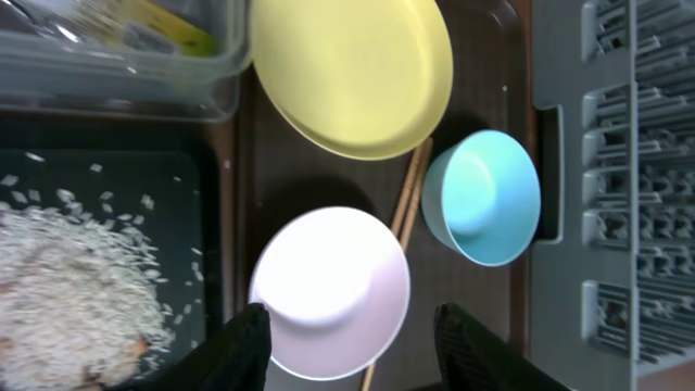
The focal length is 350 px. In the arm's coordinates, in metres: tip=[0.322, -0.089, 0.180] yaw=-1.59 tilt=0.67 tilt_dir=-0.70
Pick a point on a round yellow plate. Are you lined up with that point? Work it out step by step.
Round yellow plate: at (353, 60)
Spot straight below the gripper: (237, 251)
Offset right in the picture ≈ 0.092 m
Offset up in the picture ≈ 0.162 m
Picture right, in the arm's axes = (cos(yaw), sin(yaw)) = (cos(-1.59), sin(-1.59)) = (-0.019, -1.000)
Picture up, in the arm's axes = (-sin(yaw), cos(yaw)) = (1.000, -0.019)
Move = offset right × picture right + offset up × picture up = 0.092 × (-0.019, -1.000) + 0.162 × (1.000, -0.019) = (0.160, -0.095) m
Goal = tip + move = (0.322, -0.089) + (0.160, -0.095) = (0.482, -0.184) m
Distance to move = √(0.160² + (-0.095)²) = 0.186 m
Lined up (within 0.02 m)? 0.186 ≥ 0.02, so no
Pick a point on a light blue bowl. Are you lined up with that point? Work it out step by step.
Light blue bowl: at (481, 191)
Spot straight below the gripper: (237, 251)
Offset right in the picture ≈ 0.241 m
Offset up in the picture ≈ 0.053 m
Picture right, in the arm's axes = (cos(yaw), sin(yaw)) = (cos(-1.59), sin(-1.59)) = (-0.019, -1.000)
Picture up, in the arm's axes = (-sin(yaw), cos(yaw)) = (1.000, -0.019)
Move = offset right × picture right + offset up × picture up = 0.241 × (-0.019, -1.000) + 0.053 × (1.000, -0.019) = (0.048, -0.242) m
Goal = tip + move = (0.322, -0.089) + (0.048, -0.242) = (0.370, -0.331) m
Distance to move = √(0.048² + (-0.242)²) = 0.247 m
Lined up (within 0.02 m)? 0.247 ≥ 0.02, so no
